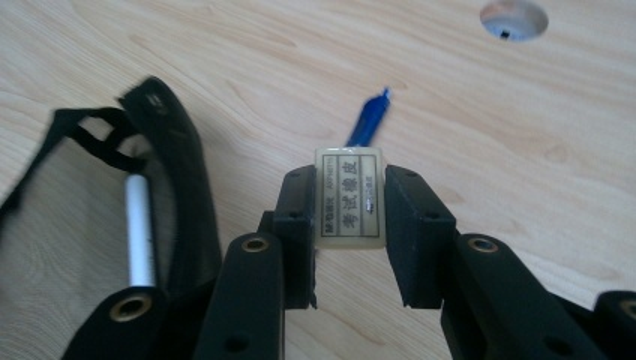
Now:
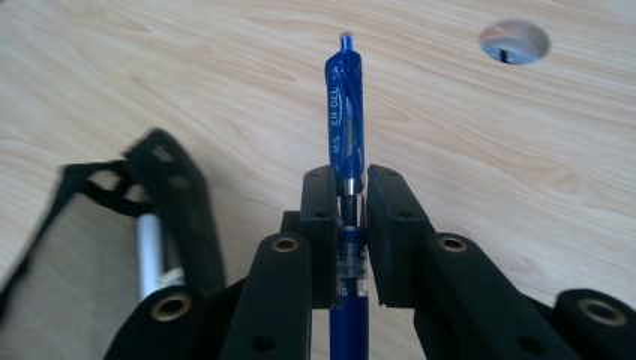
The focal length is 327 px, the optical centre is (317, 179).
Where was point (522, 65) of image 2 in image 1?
[520, 42]
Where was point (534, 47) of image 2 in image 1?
[533, 26]
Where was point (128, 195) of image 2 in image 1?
[120, 149]
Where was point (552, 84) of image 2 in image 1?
[547, 61]
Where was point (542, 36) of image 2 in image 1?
[541, 16]
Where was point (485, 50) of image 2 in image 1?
[485, 26]
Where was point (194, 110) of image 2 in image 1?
[192, 70]
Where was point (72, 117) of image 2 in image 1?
[66, 72]
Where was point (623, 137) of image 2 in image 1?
[611, 113]
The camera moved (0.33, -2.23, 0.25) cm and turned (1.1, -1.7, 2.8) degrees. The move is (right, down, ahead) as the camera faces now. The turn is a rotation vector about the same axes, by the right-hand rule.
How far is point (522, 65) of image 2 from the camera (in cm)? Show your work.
Same point in image 1: (520, 42)
Lens distortion: small
With the camera's turn undone = (520, 42) rotated by (-1.1, 1.7, -2.8) degrees = (525, 37)
Disparity in y = 37 − 65 = -28 px
Pixels from centre = 37 − 179 = -142 px
Depth = (focal length × move down − pixels from centre × move ahead) ÷ disparity = (327 × (-2.23) − (-142) × 0.25) ÷ (-28) = (-729.21 − (-35.5)) ÷ (-28) = -693.71 ÷ (-28) = 24.8 cm
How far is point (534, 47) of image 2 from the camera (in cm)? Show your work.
Same point in image 1: (533, 26)
Lens distortion: small
With the camera's turn undone = (533, 26) rotated by (-1.1, 1.7, -2.8) degrees = (537, 20)
Disparity in y = 20 − 47 = -27 px
Pixels from centre = 20 − 179 = -159 px
Depth = (focal length × move down − pixels from centre × move ahead) ÷ disparity = (327 × (-2.23) − (-159) × 0.25) ÷ (-27) = (-729.21 − (-39.75)) ÷ (-27) = -689.46 ÷ (-27) = 25.5 cm
